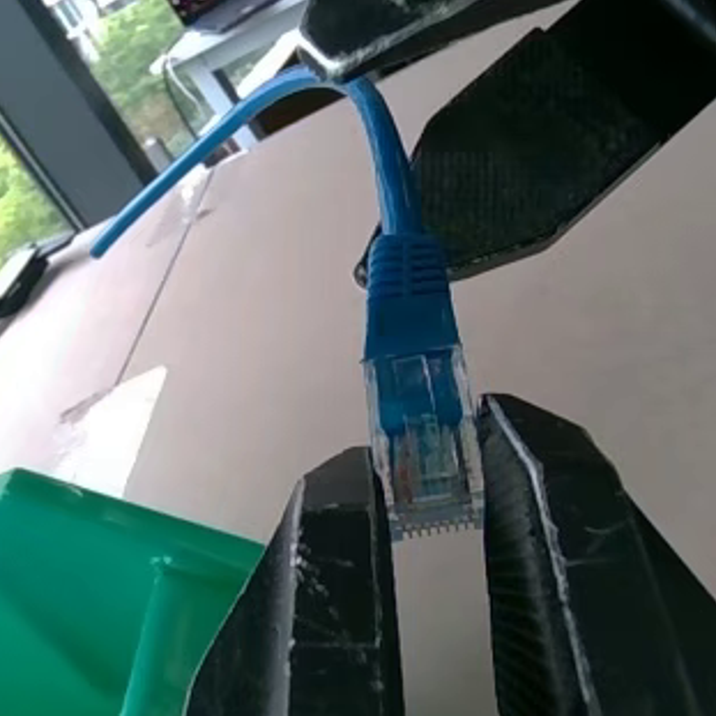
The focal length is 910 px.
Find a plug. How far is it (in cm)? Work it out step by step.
Location: (422, 427)
Edge pixels: (368, 390), (466, 378)
Size in the image = sqrt((466 - 368)^2 + (390 - 378)^2) = 99 px
Physical size: about 1.1 cm
Distance from the camera = focal length * physical size / size in the image = 910 * 1.1 / 99 = 10.1 cm
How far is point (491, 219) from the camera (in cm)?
14.1
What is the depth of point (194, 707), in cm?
6.4
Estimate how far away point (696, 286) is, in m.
0.263
